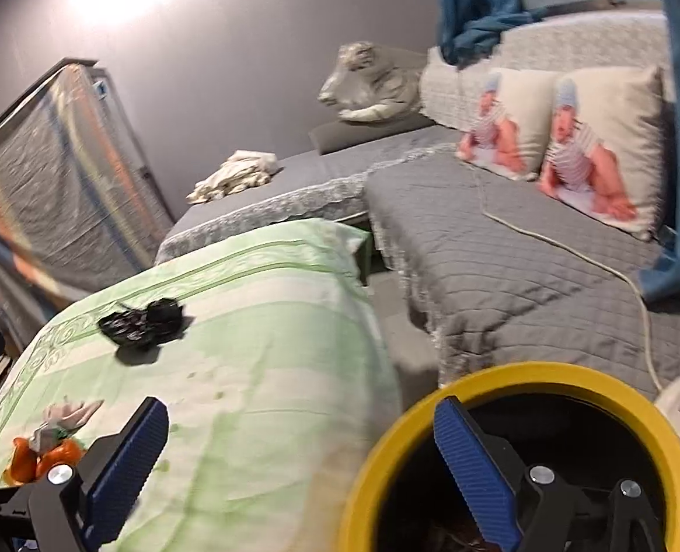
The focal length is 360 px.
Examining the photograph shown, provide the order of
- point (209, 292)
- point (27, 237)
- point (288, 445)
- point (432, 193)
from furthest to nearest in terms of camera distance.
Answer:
point (27, 237) > point (432, 193) > point (209, 292) > point (288, 445)

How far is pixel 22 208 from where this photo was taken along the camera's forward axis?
1586 mm

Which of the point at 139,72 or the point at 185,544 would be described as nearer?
the point at 185,544

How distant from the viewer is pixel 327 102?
1.90 metres

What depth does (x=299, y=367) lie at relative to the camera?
1.117ft

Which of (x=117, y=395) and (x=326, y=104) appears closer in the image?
(x=117, y=395)

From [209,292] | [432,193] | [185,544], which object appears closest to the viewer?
[185,544]

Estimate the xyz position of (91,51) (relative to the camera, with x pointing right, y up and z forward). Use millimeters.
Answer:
(-1633, 1608, 1660)

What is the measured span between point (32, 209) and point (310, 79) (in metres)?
1.96

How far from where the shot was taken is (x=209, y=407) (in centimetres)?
30.9

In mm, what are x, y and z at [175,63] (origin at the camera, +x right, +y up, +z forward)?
(-1013, 1406, 1845)

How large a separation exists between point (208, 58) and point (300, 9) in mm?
660

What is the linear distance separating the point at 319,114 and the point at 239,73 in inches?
22.82

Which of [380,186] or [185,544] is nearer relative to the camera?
[185,544]

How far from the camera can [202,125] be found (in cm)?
207.1

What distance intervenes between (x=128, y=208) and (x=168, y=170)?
53.1 centimetres

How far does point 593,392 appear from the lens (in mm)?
232

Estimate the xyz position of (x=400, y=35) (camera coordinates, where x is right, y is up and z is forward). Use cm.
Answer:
(43.0, 156.4, 193.6)

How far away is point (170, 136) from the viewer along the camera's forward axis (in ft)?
6.78

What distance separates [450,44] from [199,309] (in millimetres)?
1624

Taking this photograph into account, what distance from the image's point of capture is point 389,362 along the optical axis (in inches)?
18.02

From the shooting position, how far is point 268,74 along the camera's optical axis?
1977 mm

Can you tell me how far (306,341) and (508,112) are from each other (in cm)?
97.6
